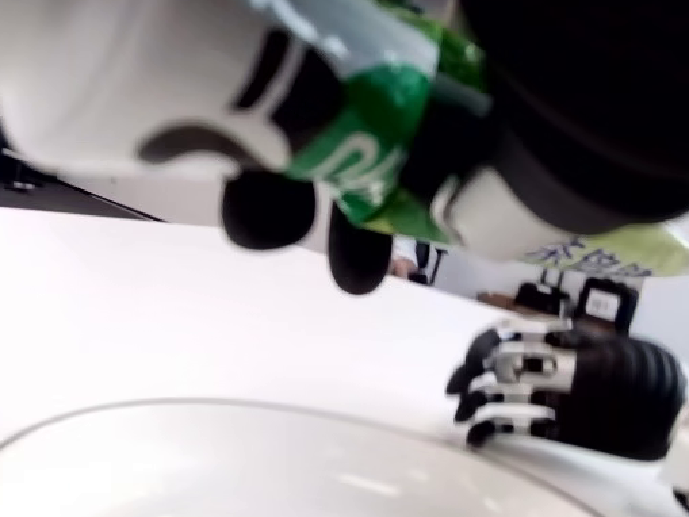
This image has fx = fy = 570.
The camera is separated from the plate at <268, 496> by 168 mm.
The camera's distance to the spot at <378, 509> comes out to 172 mm.
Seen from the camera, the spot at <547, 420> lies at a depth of 237 mm.
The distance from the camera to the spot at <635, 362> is 220 mm.
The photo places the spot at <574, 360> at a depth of 231 mm.
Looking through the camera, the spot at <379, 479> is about 182 mm away.
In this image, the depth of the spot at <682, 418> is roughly 201 mm.
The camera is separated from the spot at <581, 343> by 236 mm.
